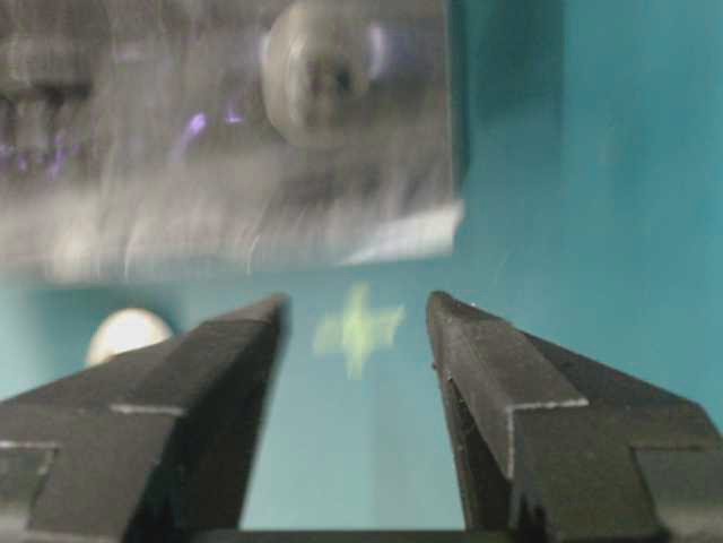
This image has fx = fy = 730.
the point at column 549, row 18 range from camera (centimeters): 21.3
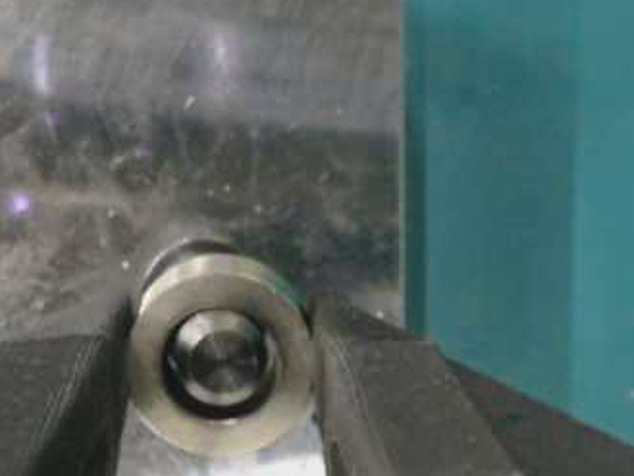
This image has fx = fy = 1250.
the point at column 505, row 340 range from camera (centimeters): 24.5
